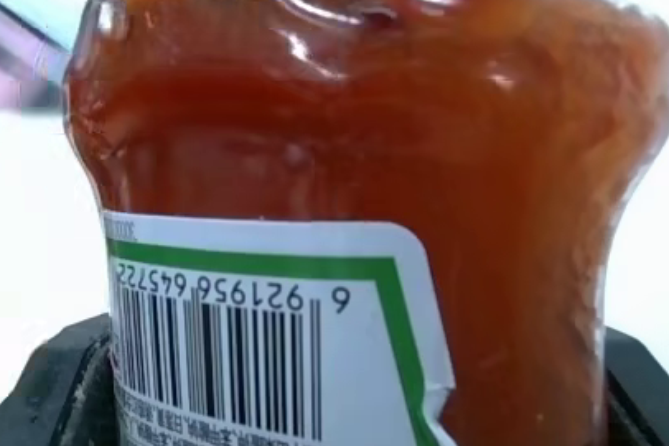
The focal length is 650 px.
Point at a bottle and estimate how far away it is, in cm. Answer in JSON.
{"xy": [366, 282], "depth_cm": 5.7}
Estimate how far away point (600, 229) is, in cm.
6.2
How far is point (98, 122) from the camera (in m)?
0.067
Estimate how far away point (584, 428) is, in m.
0.064
